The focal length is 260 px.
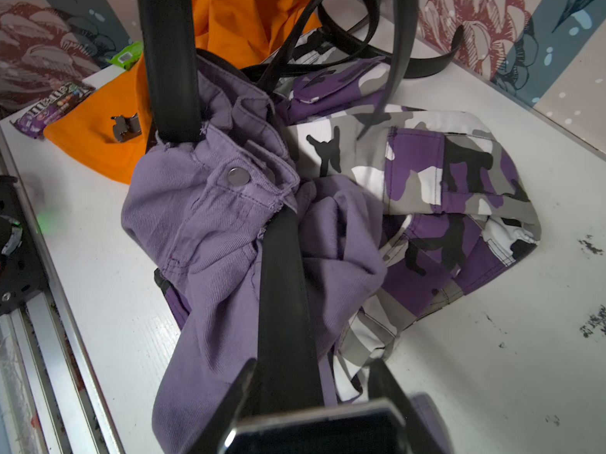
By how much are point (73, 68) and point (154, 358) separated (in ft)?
1.92

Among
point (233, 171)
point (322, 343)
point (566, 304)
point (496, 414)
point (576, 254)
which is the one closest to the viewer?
point (322, 343)

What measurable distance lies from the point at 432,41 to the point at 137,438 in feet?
2.50

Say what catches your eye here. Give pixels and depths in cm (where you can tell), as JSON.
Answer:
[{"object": "black belt", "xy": [283, 276]}, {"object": "lavender trousers", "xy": [203, 219], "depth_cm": 20.0}]

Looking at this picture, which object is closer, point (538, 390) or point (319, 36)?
point (538, 390)

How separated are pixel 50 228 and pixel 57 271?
0.07 metres

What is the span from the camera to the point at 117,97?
0.48 m

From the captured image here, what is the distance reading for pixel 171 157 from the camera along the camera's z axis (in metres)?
0.20

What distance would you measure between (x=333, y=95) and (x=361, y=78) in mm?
48

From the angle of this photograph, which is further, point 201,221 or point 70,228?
point 70,228

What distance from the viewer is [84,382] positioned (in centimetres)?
31.4

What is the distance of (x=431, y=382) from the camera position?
0.930ft

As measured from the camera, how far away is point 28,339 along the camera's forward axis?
0.34 m

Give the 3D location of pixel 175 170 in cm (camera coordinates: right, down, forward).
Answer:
(-9.4, -3.9, 19.7)

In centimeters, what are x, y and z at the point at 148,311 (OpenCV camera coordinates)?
(-19.3, 9.9, 33.9)

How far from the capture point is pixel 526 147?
390 mm

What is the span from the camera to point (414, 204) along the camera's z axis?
0.30 metres

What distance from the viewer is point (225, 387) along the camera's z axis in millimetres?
252
